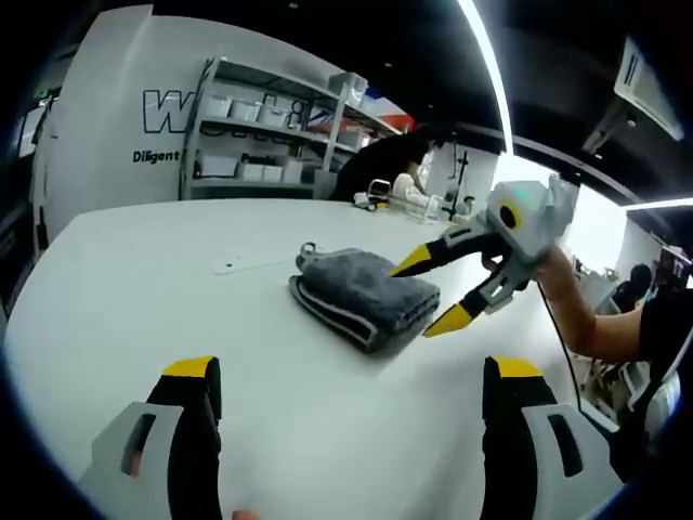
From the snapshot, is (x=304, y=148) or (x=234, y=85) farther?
(x=304, y=148)

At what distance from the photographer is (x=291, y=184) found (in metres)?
2.382

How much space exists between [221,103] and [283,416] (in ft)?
7.443

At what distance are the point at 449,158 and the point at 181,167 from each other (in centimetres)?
560.8

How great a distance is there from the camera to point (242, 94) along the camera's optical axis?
1.864m

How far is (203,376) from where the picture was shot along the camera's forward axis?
0.079 meters

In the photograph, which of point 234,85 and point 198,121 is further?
point 234,85

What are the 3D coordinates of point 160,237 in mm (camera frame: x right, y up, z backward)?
(-408, 49, -370)

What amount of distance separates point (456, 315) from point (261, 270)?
30.1 cm

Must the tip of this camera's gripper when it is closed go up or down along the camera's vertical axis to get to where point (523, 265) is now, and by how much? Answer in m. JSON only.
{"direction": "up", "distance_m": 0.045}

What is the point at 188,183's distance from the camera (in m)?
1.468

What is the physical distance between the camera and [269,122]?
6.337 ft

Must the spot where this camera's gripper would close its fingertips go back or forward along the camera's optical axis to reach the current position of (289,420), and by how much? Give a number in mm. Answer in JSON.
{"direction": "forward", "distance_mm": 22}

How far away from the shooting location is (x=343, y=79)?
222.4 centimetres

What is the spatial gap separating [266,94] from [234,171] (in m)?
1.050

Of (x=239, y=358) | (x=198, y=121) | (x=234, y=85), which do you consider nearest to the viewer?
(x=239, y=358)

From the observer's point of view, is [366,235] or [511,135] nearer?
[366,235]

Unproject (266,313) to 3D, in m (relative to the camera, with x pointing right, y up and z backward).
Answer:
(-0.104, -0.066, -0.268)

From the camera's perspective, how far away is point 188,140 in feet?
5.386

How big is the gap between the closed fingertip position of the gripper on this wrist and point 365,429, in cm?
9.5

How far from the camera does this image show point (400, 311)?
0.792ft

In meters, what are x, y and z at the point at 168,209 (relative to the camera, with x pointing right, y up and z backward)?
(-0.571, 0.159, -0.543)

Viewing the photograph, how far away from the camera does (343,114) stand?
108.97 inches

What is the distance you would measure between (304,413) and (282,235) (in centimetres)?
45.0

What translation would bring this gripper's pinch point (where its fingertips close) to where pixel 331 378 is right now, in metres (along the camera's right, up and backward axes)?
(-0.015, -0.063, -0.076)

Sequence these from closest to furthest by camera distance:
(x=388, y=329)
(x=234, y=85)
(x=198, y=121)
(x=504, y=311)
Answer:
(x=388, y=329)
(x=504, y=311)
(x=198, y=121)
(x=234, y=85)

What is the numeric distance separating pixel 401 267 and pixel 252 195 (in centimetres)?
267.8
